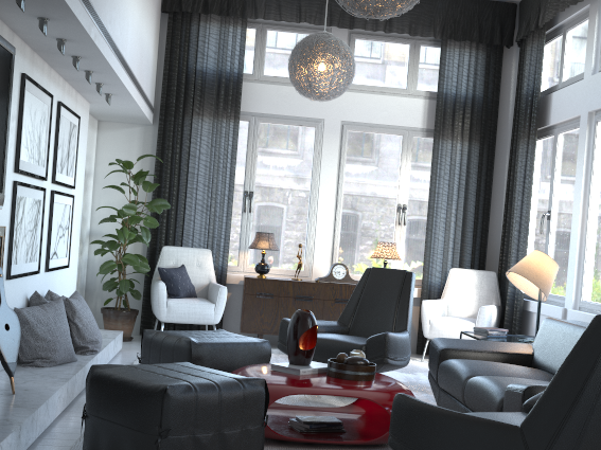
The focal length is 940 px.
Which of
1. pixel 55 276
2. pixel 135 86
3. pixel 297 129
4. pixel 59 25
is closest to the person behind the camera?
pixel 59 25

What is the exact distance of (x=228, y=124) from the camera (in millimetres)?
8436

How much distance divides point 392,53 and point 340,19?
0.60m

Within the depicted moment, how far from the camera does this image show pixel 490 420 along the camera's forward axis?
9.93 feet

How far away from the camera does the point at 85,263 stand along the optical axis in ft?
27.5

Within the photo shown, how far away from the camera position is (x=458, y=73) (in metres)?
8.58

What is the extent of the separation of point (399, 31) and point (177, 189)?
245 cm

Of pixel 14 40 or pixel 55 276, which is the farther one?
pixel 55 276

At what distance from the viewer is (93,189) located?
8.47 meters

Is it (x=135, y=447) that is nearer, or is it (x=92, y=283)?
(x=135, y=447)

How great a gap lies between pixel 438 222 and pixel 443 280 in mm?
525

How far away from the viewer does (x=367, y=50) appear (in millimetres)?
8690

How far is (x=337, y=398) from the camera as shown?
5783 millimetres

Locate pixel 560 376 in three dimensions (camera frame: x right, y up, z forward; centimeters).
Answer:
(81, -47, 290)

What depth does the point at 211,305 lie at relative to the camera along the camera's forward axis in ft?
25.5

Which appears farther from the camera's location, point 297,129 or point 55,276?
point 297,129

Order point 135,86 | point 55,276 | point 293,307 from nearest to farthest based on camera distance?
point 55,276
point 135,86
point 293,307

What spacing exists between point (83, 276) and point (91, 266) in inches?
6.8

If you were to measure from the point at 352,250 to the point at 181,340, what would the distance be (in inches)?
144

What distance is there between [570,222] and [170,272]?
3.29m

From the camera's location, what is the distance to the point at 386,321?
6.28m

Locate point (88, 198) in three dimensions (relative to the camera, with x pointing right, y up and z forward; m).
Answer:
(-1.85, 0.23, 8.29)

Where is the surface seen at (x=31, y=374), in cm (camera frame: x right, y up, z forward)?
(-141, -78, 494)
